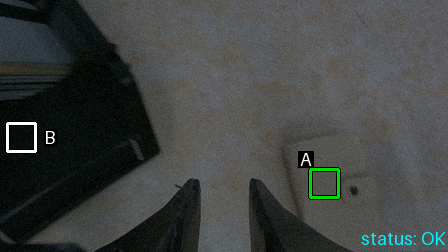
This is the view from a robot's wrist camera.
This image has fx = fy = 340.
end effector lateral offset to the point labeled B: 0.142 metres left.
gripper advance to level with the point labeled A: 0.078 metres.
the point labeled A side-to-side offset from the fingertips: 0.086 metres right.
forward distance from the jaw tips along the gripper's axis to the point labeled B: 0.073 metres.
